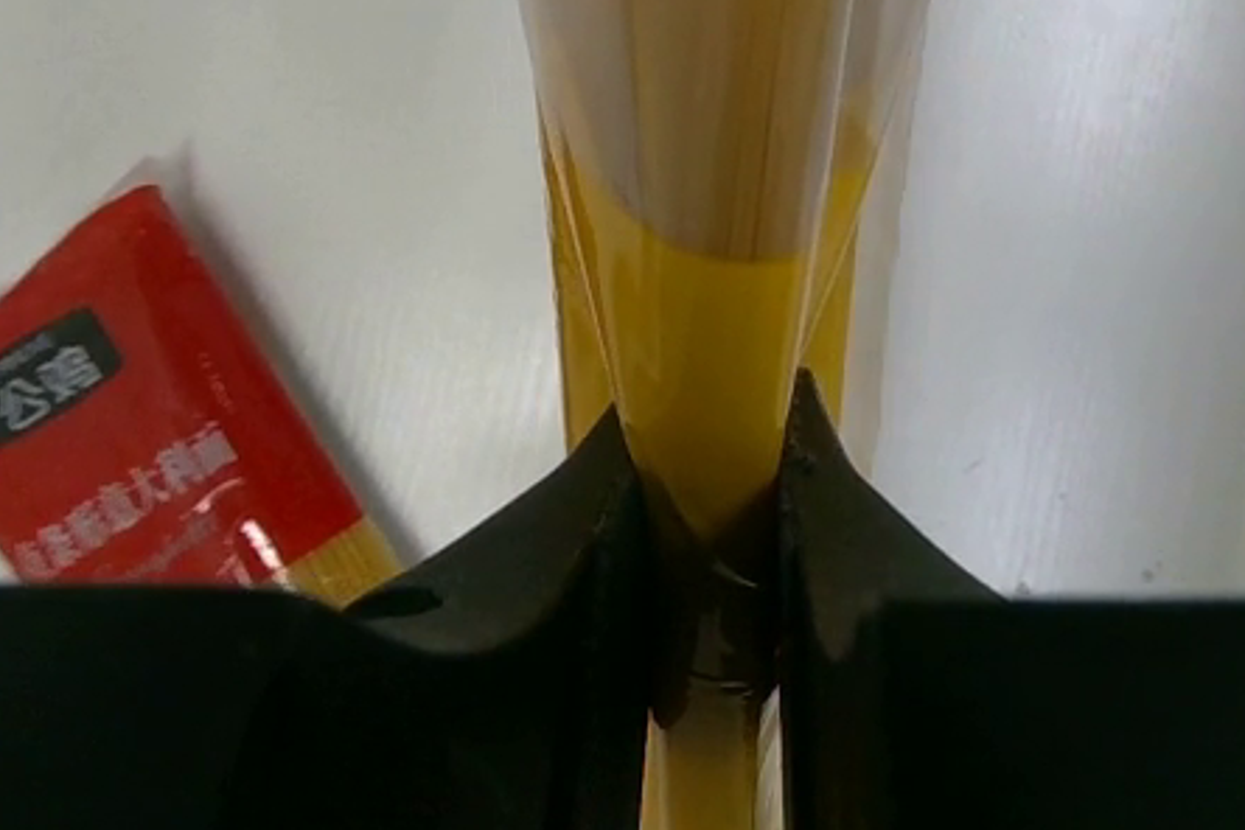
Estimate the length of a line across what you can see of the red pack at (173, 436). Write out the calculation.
Physical span: about 7.7 cm
Edge pixels: (1, 547), (273, 373)
Span in pixels = sqrt((273 - 1)^2 + (547 - 373)^2) = 323 px
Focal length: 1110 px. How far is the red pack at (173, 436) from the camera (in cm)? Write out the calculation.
Distance from the camera = focal length * physical span / span in pixels = 1110 * 7.7 / 323 = 26.5 cm
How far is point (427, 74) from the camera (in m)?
0.317
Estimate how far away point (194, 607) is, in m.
0.035
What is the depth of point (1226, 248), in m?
0.338
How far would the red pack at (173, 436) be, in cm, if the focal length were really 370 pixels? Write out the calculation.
Distance from the camera = focal length * physical span / span in pixels = 370 * 7.7 / 323 = 8.8 cm
